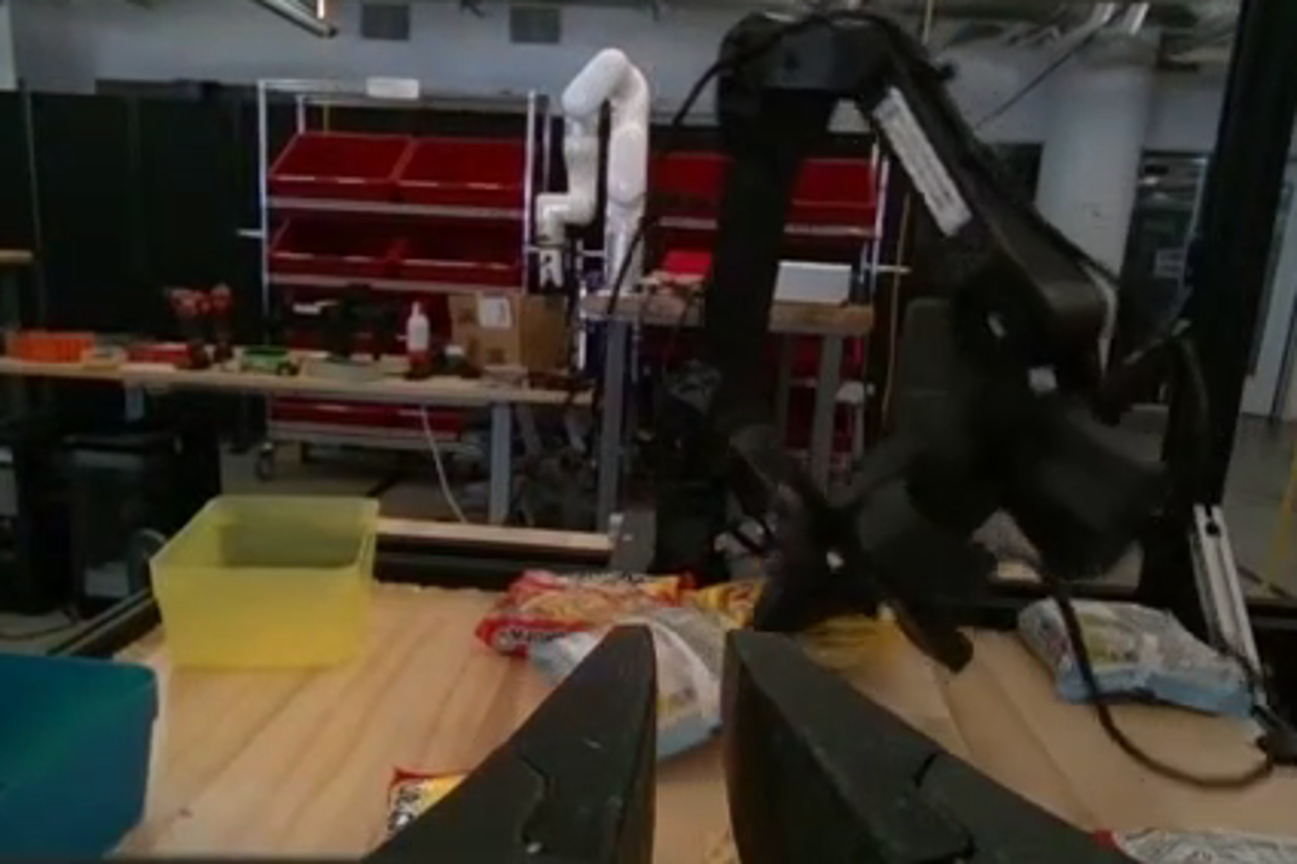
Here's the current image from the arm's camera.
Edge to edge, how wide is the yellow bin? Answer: 0.127 meters
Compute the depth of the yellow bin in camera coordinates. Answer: 0.600 meters
